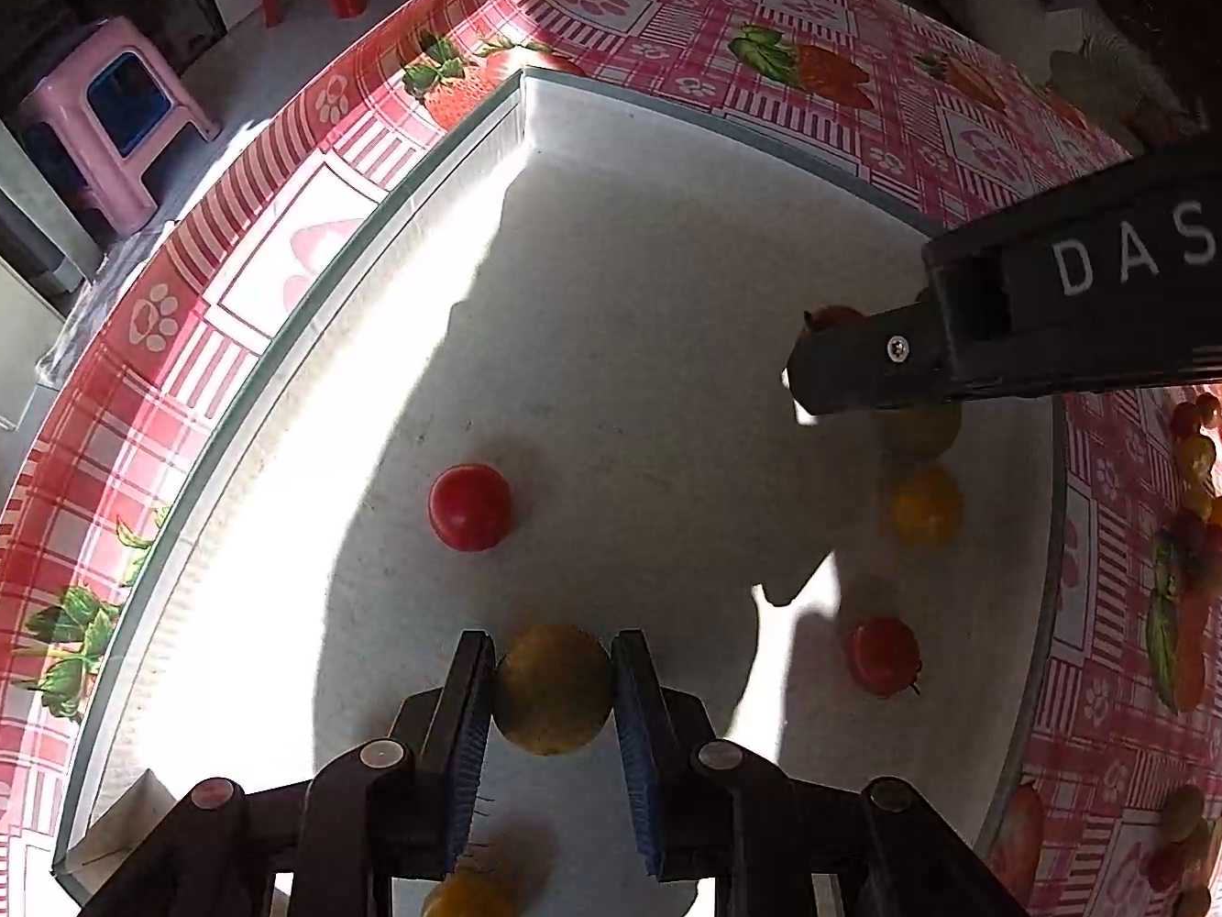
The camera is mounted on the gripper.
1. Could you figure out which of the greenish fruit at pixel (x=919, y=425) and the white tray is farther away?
The white tray
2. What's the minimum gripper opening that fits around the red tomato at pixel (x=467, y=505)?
About 2.0 centimeters
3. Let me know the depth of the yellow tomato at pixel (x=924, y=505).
About 12.9 centimeters
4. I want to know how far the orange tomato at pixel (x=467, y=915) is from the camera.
About 9.8 centimeters
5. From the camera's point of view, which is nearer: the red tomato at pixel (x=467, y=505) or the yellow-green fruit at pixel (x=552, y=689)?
The yellow-green fruit
